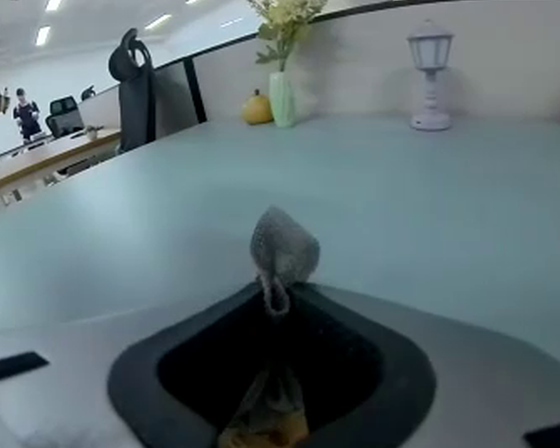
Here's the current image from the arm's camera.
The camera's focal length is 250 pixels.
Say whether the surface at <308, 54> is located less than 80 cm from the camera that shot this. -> yes
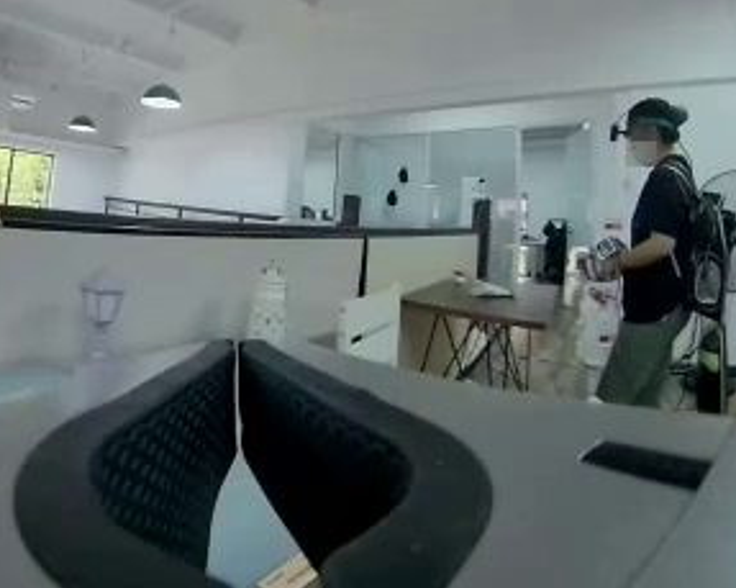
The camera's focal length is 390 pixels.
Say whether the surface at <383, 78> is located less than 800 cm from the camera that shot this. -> yes
